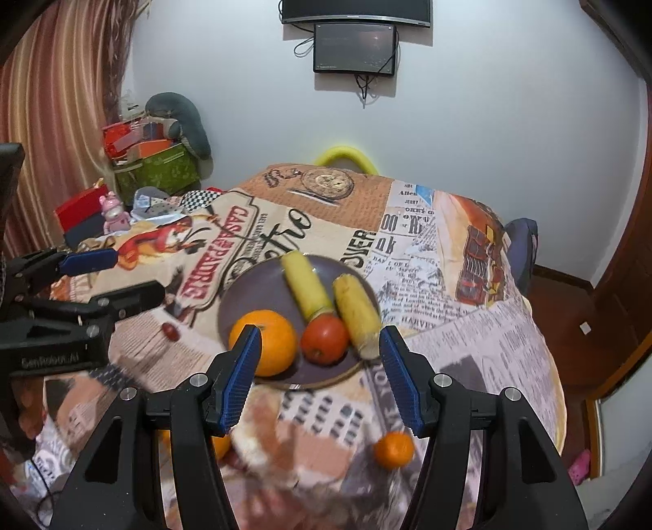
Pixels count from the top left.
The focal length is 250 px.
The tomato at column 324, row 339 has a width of 4.6 centimeters.
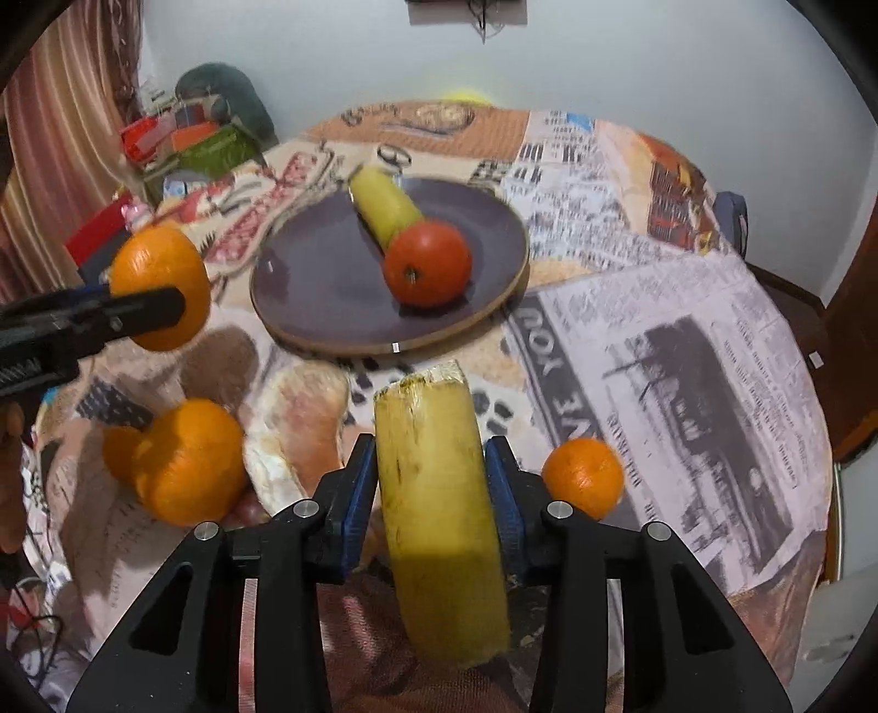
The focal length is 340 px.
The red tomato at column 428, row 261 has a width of 4.7 centimeters.
